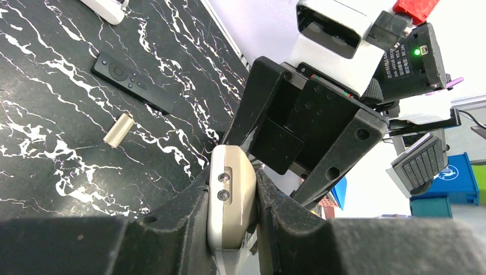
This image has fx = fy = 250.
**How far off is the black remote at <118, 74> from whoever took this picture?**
That's 15.8 inches.

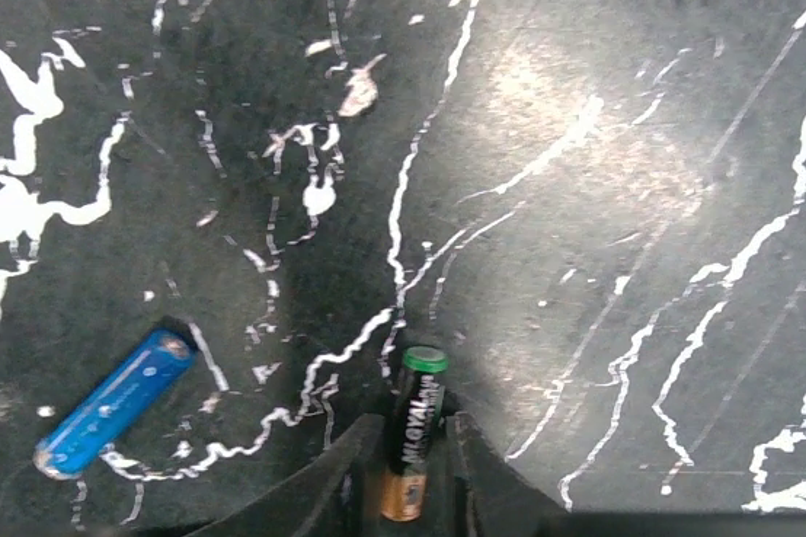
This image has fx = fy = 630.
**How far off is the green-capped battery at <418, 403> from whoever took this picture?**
That's 5.7 inches.

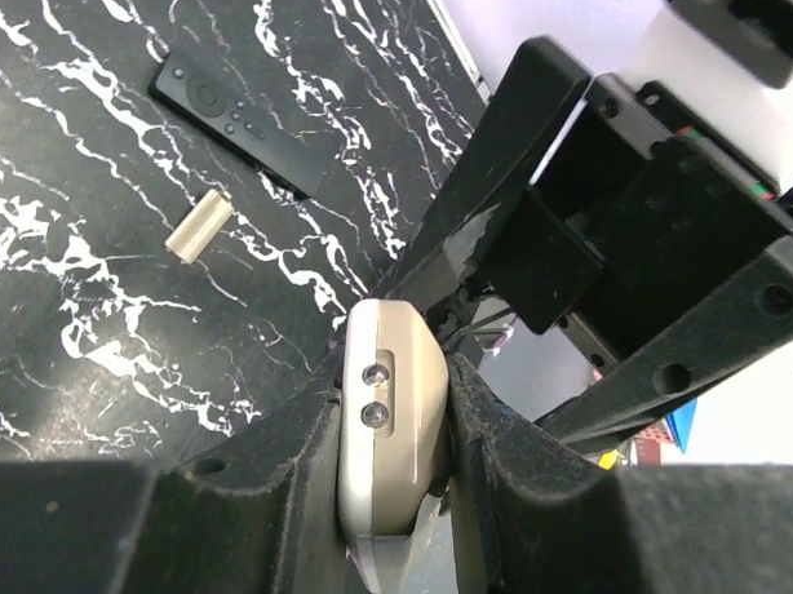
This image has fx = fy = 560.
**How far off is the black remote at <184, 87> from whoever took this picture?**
That's 15.6 inches.

